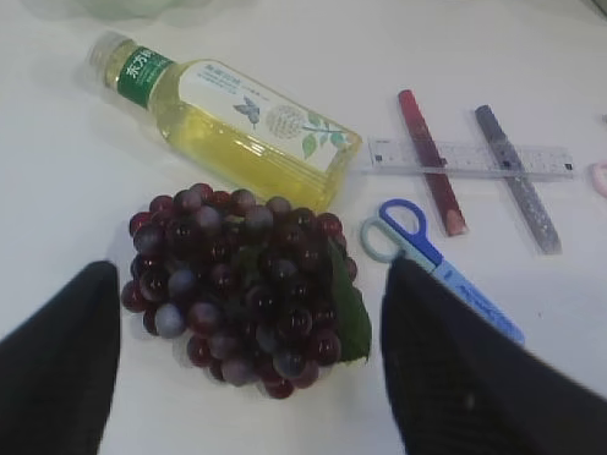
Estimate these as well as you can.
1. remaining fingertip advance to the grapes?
about 191 mm
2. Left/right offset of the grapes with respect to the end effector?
4 mm to the left
